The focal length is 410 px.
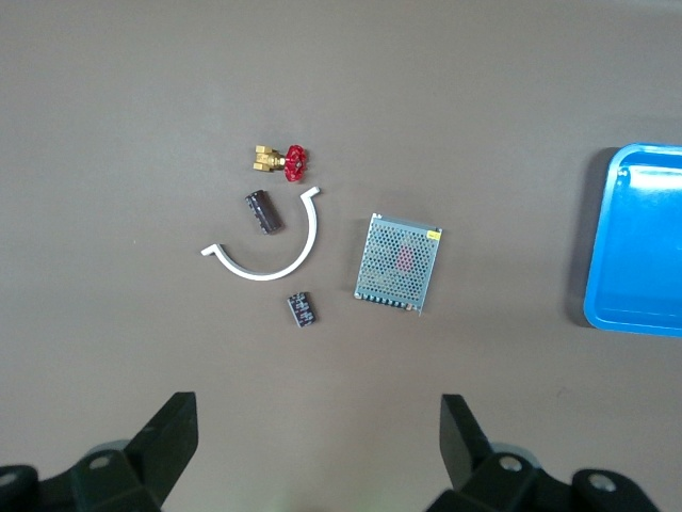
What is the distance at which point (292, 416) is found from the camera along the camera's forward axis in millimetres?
671

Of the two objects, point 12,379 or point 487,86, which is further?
point 12,379

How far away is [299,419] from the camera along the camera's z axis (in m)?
0.671

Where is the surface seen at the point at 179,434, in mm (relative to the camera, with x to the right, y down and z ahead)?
(-55, 58, 136)

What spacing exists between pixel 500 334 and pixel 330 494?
0.386 m

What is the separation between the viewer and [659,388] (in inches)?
24.95

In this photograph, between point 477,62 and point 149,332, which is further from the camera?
point 149,332

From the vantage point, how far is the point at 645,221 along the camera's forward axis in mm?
596

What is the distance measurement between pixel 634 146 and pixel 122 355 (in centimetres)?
82.6

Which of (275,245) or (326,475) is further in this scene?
(326,475)

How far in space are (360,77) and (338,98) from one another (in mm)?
43

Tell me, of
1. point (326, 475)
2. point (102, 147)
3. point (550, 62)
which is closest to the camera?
point (550, 62)

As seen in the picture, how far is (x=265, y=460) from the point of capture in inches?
26.97

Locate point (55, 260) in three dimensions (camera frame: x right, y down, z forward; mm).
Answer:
(-461, 1, 653)

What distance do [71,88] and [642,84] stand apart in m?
0.825

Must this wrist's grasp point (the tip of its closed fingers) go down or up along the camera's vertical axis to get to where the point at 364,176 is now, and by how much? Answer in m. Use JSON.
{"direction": "up", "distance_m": 0.186}

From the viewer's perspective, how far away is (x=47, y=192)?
2.092 feet

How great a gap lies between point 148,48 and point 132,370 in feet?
1.642

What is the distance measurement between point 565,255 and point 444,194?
0.202 meters

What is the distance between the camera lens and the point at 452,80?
58.4 cm

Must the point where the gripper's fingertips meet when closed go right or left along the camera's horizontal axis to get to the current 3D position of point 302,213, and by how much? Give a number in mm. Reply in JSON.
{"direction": "left", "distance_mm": 53}

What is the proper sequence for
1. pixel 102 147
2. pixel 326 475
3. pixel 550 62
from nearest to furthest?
1. pixel 550 62
2. pixel 102 147
3. pixel 326 475

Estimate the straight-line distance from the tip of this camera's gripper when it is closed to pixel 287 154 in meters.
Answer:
0.459

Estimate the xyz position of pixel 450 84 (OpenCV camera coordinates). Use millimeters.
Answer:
(151, -250, 585)

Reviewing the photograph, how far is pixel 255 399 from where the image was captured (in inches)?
26.39

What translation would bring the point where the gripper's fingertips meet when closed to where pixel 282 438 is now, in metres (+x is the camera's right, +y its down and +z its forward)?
(-0.091, 0.231, 0.513)

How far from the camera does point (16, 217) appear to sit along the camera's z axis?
646 mm
